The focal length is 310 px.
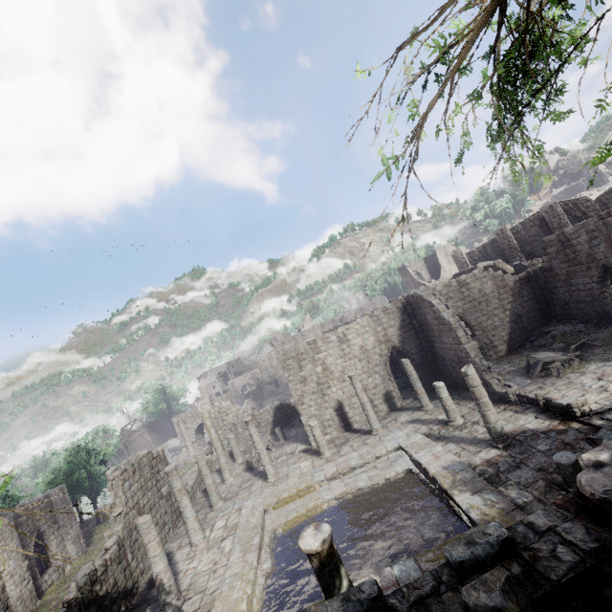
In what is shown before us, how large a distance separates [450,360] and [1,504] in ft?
138

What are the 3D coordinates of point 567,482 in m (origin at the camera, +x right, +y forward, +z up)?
(7.55, 8.83, -5.09)

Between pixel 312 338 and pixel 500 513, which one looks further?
pixel 312 338

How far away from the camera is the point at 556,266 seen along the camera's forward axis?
20.9 meters

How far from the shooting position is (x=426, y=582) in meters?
2.93

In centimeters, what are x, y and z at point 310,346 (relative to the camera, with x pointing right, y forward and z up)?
(31, 2208, -293)

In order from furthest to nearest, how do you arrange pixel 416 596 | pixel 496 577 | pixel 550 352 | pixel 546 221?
pixel 546 221 → pixel 550 352 → pixel 416 596 → pixel 496 577

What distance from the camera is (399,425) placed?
1870 cm

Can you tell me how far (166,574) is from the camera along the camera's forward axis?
36.8ft

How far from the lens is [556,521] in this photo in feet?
9.68

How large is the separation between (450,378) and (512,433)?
25.9ft

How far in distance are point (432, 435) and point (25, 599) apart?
90.0 feet

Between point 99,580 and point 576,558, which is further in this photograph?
point 99,580

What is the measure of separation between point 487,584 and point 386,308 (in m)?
20.8

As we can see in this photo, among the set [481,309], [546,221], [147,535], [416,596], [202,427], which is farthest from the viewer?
[202,427]

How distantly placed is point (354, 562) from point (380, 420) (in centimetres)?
1158

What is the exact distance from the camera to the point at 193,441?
38969 millimetres

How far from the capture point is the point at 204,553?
45.7 feet

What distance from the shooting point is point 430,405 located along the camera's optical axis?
18953mm

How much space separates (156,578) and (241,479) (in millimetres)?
10183

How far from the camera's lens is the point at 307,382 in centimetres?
2145

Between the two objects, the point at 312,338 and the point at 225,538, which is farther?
the point at 312,338

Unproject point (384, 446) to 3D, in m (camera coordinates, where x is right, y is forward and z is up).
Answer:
(4.11, 15.96, -7.31)
